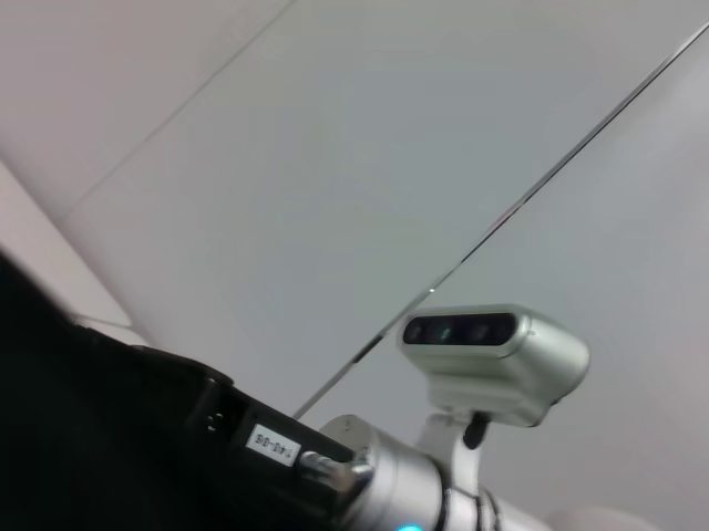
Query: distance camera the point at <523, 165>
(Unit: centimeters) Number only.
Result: 78.4
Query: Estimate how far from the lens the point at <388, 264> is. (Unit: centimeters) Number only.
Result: 78.2
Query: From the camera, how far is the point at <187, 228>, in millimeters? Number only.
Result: 837
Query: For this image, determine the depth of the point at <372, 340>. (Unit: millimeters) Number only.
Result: 765
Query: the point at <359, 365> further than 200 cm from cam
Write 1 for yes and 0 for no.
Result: 0
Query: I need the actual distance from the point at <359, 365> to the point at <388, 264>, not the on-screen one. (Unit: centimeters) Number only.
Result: 12.1
